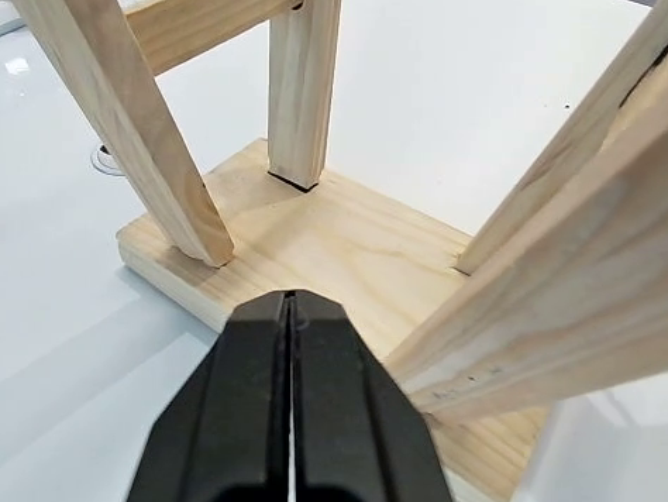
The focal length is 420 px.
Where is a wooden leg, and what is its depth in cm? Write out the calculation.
Location: (302, 34)
Opposite edges: (271, 45), (336, 46)
Size in the image = sqrt((336 - 271)**2 + (46 - 45)**2) = 65 px
True size ~ 3.3 cm
Depth = focal length * true size / size in the image = 420 * 3.3 / 65 = 21.3 cm
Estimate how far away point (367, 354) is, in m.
0.072
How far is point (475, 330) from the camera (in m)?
0.110
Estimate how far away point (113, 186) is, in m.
0.321
